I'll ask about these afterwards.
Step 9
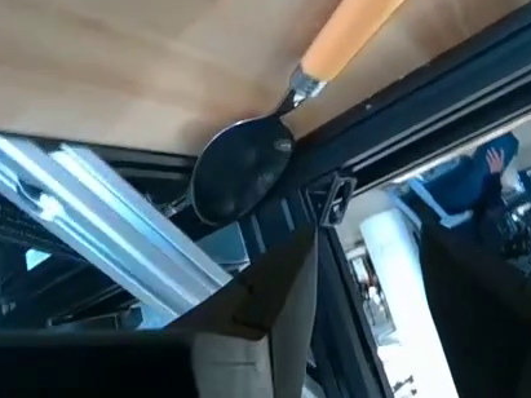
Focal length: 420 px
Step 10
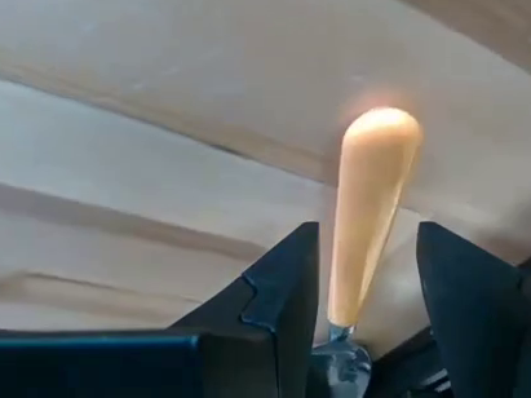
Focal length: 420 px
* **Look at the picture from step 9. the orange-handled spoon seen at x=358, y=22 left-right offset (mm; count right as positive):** -2
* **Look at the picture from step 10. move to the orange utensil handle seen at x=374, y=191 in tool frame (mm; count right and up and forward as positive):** (2, 9, 10)
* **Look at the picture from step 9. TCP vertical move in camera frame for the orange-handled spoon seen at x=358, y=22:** up
